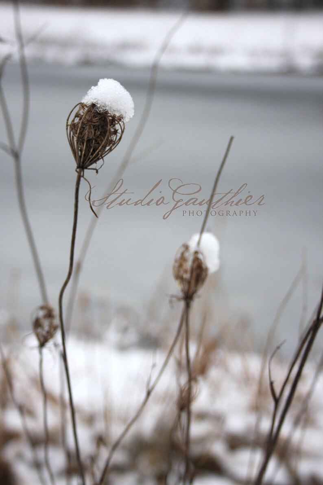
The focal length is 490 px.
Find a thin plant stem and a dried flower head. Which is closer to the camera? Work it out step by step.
Thin plant stem: at (124, 162), depth ≈ 44.4 cm
Dried flower head: at (98, 121), depth ≈ 27.1 cm
Compare the depths: 27.1 < 44.4
Answer: dried flower head
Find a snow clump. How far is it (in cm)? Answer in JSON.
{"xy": [111, 98], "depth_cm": 27.4}
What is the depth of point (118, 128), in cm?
28.0
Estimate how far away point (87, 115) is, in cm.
26.9
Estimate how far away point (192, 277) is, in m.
0.321
